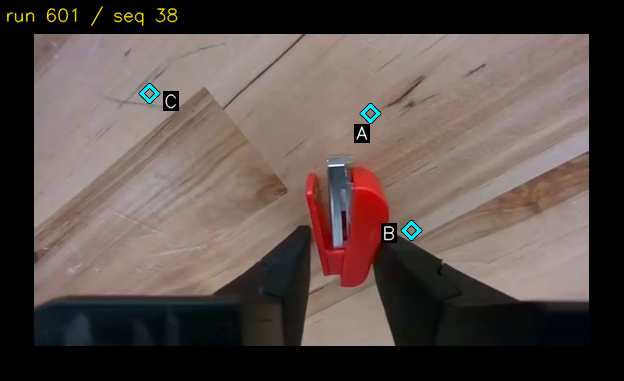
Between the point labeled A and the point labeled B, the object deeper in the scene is the point labeled B.
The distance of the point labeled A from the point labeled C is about 0.070 m.
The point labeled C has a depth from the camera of 0.088 m.
